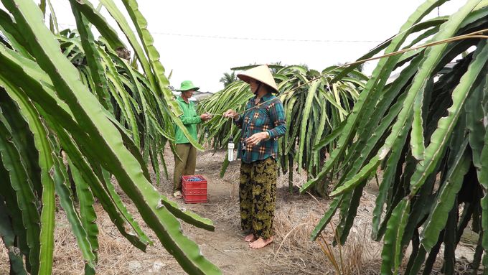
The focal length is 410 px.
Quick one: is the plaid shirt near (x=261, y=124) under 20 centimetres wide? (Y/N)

N

